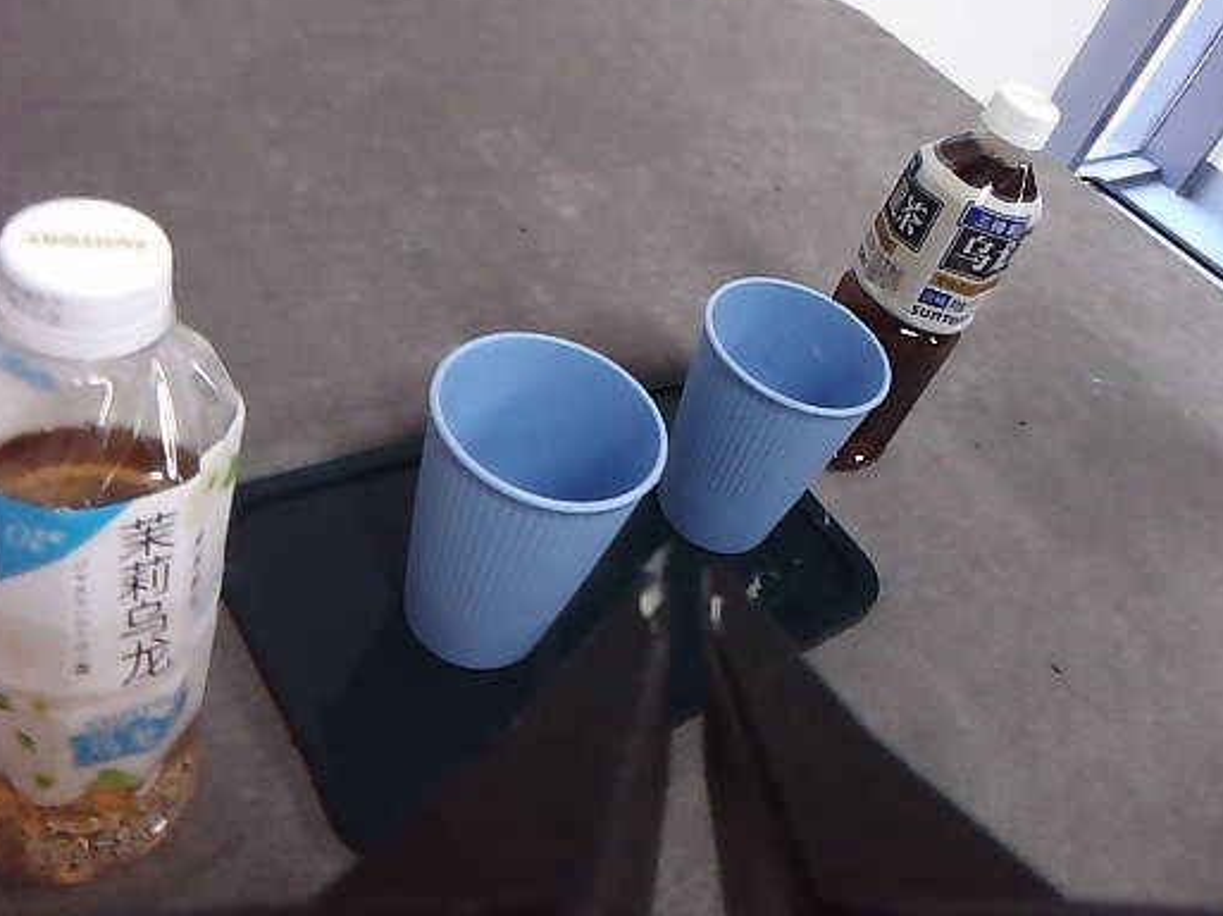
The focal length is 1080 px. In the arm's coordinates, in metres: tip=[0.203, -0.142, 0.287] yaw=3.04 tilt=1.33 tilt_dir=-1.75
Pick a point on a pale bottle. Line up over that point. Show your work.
Pale bottle: at (77, 533)
Going straight down, the gripper lands: below the picture
Error right in the picture: about -0.100 m
Error up in the picture: about 0.075 m
Picture right, in the arm's axes = (cos(yaw), sin(yaw)) = (cos(3.04), sin(3.04)) = (-0.995, 0.101)
Picture up, in the arm's axes = (-sin(yaw), cos(yaw)) = (-0.101, -0.995)
Move = error right * picture right + error up * picture up = -0.100 * (-0.995, 0.101) + 0.075 * (-0.101, -0.995) = (0.092, -0.085) m
New position = tip + move = (0.203, -0.142) + (0.092, -0.085) = (0.295, -0.227) m
Distance to move = sqrt(0.092^2 + (-0.085)^2) = 0.125 m
Lined up already (within 0.02 m)? 0.125 >= 0.02, so no
